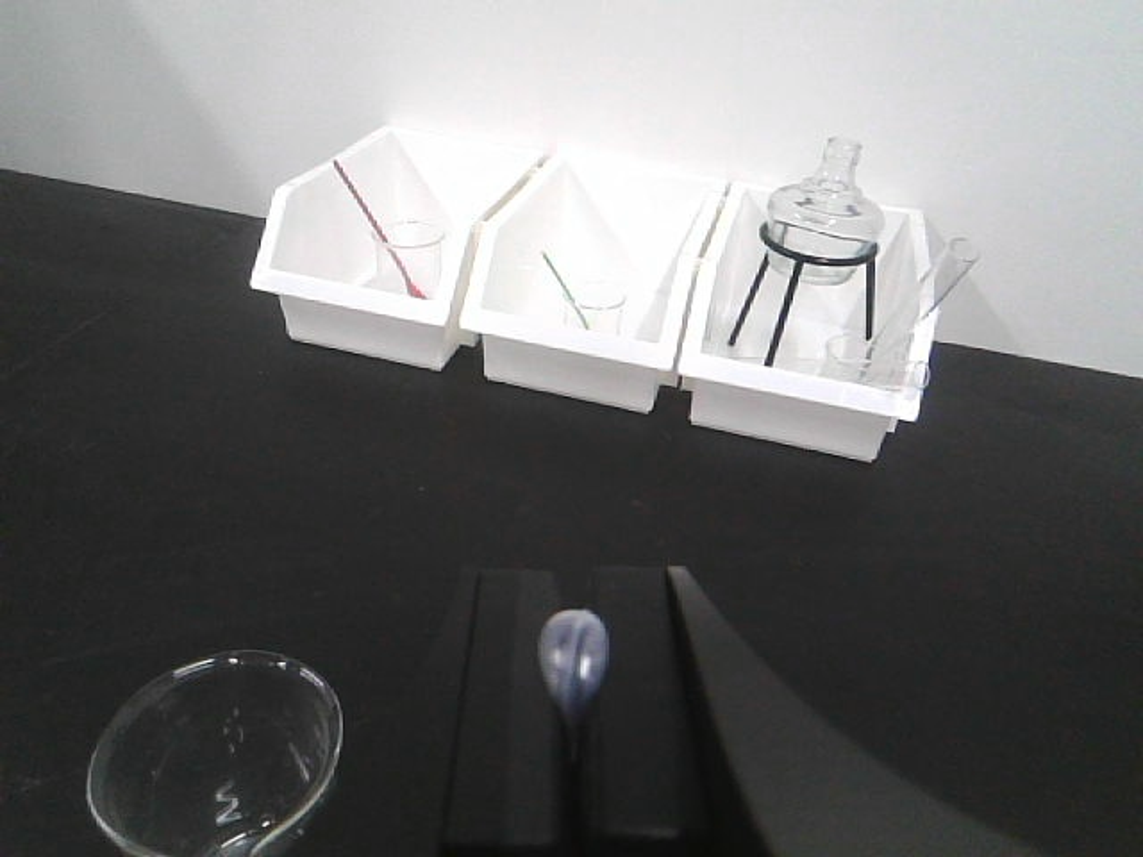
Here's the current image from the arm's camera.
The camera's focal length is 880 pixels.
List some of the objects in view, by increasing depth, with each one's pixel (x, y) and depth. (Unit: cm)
- clear glass bowl: [227, 754], 31.6 cm
- clear glass tube: [956, 259], 52.1 cm
- clear glass jar: [825, 215], 59.4 cm
- white plastic bin: [733, 390], 60.5 cm
- clear beaker: [595, 304], 66.3 cm
- clear beaker: [849, 357], 66.7 cm
- white plastic bin: [317, 252], 69.5 cm
- clear beaker: [408, 256], 70.1 cm
- white plastic bin: [640, 227], 78.1 cm

